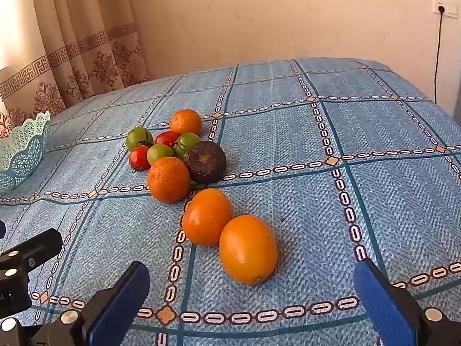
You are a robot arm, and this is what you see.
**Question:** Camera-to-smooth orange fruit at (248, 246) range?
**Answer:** 14.1 cm

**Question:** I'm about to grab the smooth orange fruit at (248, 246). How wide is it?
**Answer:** 3.5 cm

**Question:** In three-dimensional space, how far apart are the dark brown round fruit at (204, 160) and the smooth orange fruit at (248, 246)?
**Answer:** 10.8 cm

